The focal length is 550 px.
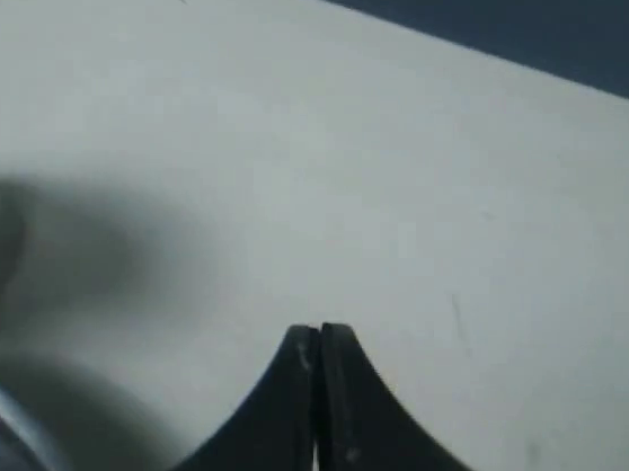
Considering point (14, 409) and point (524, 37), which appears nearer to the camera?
point (14, 409)

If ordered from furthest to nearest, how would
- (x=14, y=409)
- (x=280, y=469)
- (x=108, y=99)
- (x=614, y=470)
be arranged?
(x=108, y=99) → (x=614, y=470) → (x=14, y=409) → (x=280, y=469)

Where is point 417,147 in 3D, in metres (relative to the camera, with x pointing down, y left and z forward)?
(-0.043, -0.050, 0.267)

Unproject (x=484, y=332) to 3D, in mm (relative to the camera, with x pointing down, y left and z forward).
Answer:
(43, -75, 248)

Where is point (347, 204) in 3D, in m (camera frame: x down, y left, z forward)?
(-0.015, -0.016, 0.261)

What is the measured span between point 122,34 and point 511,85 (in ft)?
0.64

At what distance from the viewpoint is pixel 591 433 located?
0.24m

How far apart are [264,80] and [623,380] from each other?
21.4 centimetres

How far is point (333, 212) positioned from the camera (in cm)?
26.0

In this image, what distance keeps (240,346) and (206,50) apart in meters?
0.15

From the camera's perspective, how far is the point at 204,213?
260 millimetres

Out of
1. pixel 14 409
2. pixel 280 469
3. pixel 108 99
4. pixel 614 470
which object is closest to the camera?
pixel 280 469

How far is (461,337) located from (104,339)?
157 mm

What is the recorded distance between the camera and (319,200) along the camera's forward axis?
26.2cm

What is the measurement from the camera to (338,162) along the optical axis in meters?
0.27

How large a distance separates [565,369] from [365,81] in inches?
6.36

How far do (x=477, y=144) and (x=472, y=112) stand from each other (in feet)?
0.06

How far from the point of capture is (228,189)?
0.26 metres

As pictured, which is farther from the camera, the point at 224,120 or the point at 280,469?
the point at 224,120

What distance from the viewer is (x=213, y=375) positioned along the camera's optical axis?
0.803ft

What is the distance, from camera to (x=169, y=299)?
25.2 centimetres

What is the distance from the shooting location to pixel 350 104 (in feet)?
0.89
